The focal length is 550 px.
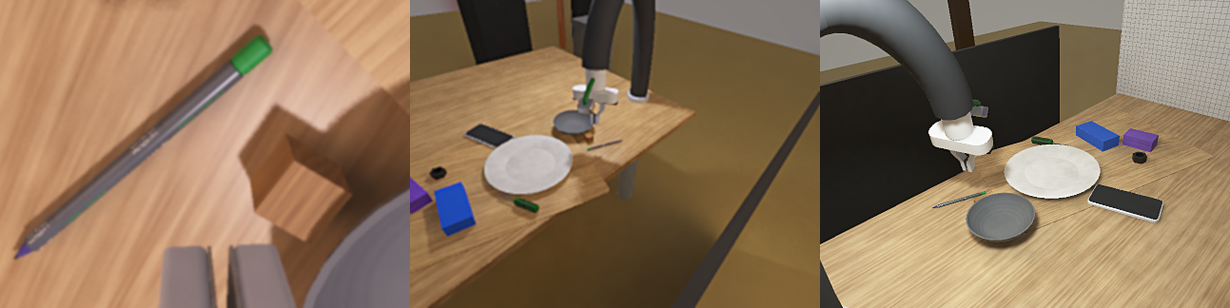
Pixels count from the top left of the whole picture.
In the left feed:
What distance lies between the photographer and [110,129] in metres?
0.195

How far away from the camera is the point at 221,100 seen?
0.190 m

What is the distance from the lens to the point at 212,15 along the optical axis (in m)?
0.178

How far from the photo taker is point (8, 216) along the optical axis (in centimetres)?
21.0

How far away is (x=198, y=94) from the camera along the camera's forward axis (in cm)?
18.2
